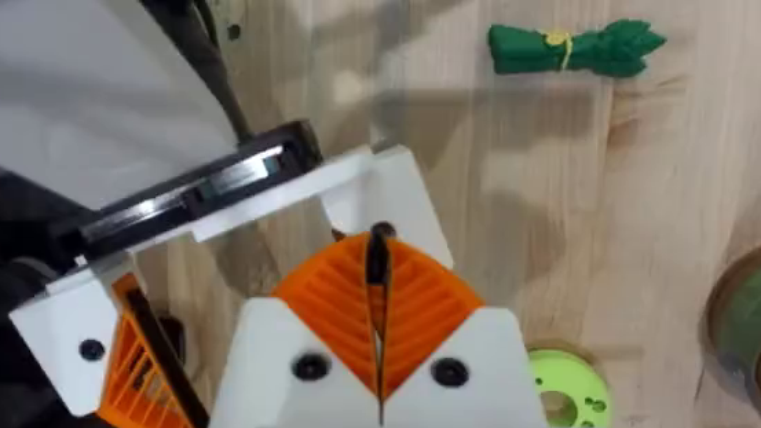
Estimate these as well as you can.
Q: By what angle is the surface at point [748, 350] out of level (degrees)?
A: 82°
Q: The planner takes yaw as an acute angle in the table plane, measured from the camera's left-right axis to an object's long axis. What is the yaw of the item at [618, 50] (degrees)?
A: 1°
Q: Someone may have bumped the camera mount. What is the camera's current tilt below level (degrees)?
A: 77°
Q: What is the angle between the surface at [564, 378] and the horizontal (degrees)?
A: 6°
